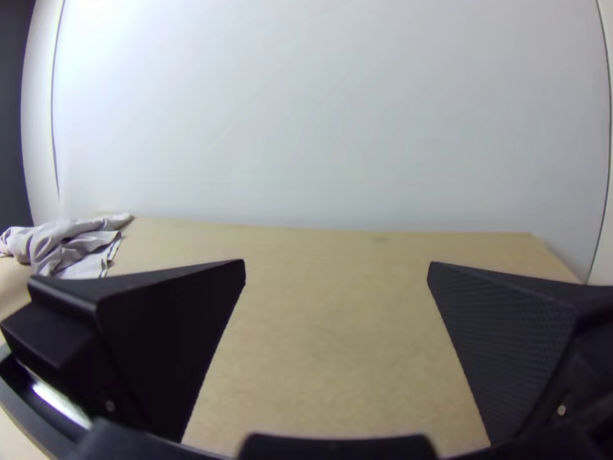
measured depth of point 225,125 ... 60.9 cm
closer one (point 493,328, point 295,183) ... Point 493,328
depth reading for point 187,386 ... 7.1 cm
line length point 500,36 to point 467,296 ... 60.6 cm
